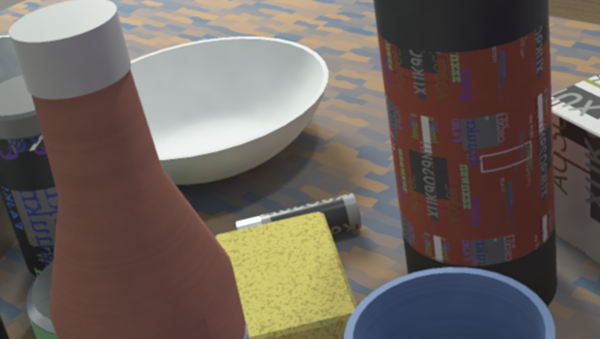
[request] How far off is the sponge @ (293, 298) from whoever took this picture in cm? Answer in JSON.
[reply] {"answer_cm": 46.5}
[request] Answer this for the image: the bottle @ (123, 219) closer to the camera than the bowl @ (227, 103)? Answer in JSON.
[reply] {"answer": true}
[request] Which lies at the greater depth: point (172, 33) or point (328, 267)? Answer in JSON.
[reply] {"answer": "point (172, 33)"}
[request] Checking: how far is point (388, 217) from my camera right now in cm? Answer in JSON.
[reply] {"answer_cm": 57.4}
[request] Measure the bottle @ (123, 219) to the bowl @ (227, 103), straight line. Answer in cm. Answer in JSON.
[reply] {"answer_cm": 44.2}
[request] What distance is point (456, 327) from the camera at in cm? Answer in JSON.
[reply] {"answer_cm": 37.2}
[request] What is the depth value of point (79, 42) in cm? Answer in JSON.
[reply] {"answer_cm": 25.8}
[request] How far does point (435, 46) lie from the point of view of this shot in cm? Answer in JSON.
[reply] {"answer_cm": 40.3}
